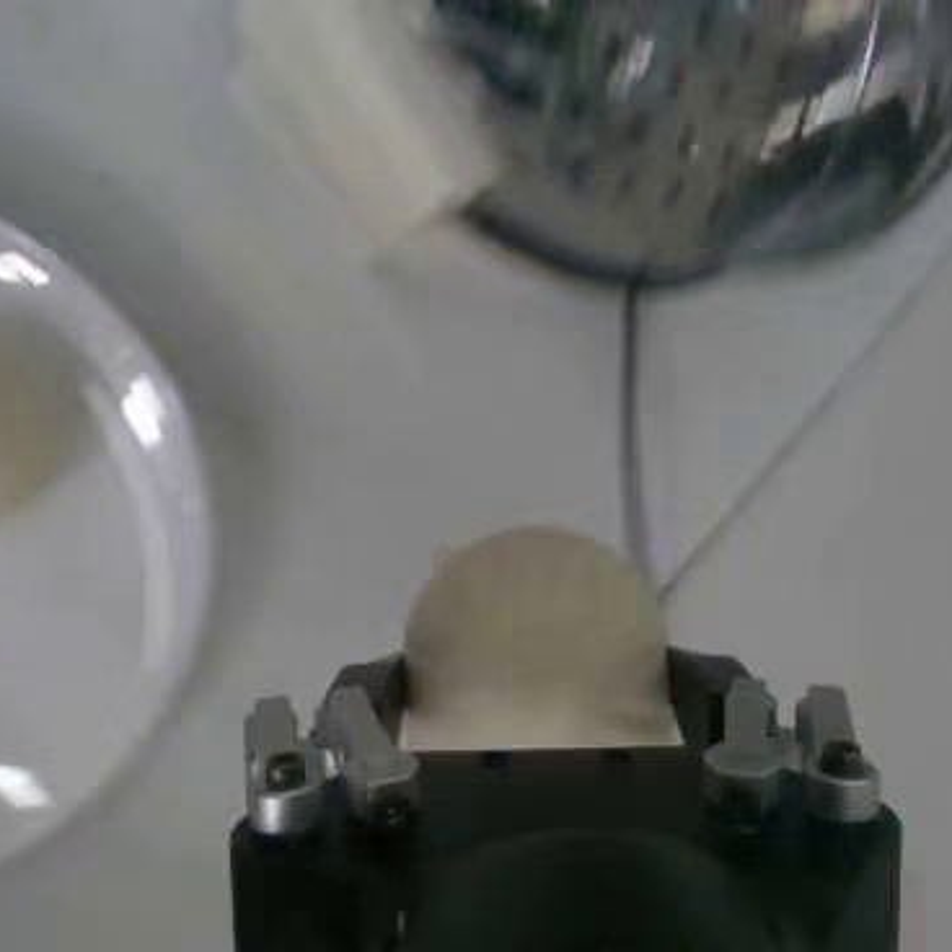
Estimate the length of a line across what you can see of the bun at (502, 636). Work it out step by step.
True span ≈ 7.0 cm
Edges: (407, 636), (666, 636)
Span in pixels = 666 − 407 = 259 px
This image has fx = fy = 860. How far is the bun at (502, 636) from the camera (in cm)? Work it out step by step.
Distance from the camera = focal length × true span / span in pixels = 860 × 7.0 / 259 = 23.2 cm
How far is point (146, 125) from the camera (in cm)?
40.5
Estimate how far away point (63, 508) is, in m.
0.402
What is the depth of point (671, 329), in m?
0.555
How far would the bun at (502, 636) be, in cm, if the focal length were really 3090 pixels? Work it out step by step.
Distance from the camera = focal length × true span / span in pixels = 3090 × 7.0 / 259 = 83.5 cm
